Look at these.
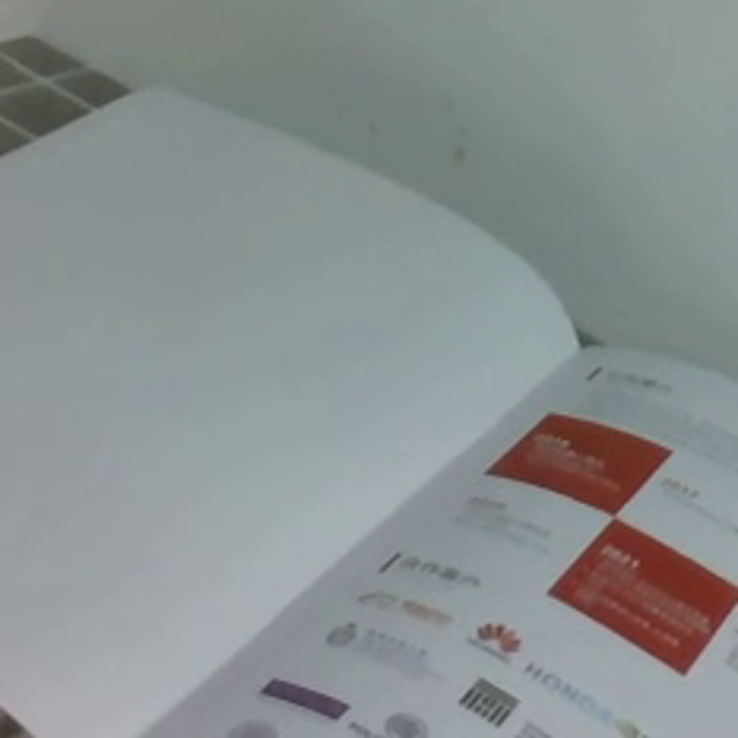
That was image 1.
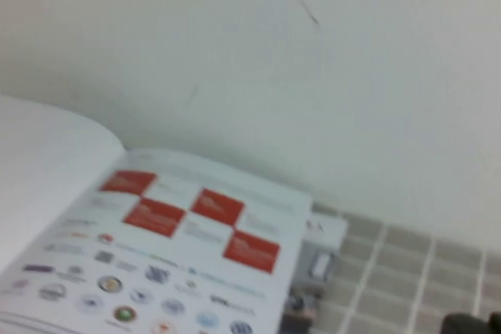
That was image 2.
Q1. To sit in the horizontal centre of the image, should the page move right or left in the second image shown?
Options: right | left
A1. right

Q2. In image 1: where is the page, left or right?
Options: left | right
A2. right

